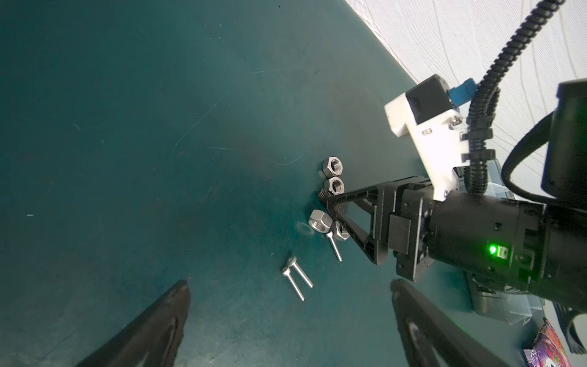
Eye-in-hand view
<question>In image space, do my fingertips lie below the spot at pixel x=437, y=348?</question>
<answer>no</answer>
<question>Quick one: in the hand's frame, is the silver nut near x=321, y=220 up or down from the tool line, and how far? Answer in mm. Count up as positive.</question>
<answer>-45</answer>
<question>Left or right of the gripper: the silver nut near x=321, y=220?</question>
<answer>right</answer>
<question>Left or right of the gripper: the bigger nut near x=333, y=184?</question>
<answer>right</answer>
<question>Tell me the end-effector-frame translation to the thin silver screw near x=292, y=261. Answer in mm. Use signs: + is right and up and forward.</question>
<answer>4, -75, 87</answer>
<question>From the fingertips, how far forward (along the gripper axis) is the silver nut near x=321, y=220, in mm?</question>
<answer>111</answer>
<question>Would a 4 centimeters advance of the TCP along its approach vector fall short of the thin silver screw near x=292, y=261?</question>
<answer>yes</answer>
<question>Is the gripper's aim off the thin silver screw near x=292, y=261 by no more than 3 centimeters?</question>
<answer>no</answer>
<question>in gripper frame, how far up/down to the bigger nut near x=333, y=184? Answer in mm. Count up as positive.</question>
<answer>-31</answer>
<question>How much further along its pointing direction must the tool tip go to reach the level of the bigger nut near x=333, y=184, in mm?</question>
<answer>158</answer>
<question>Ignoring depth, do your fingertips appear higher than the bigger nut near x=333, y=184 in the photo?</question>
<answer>no</answer>
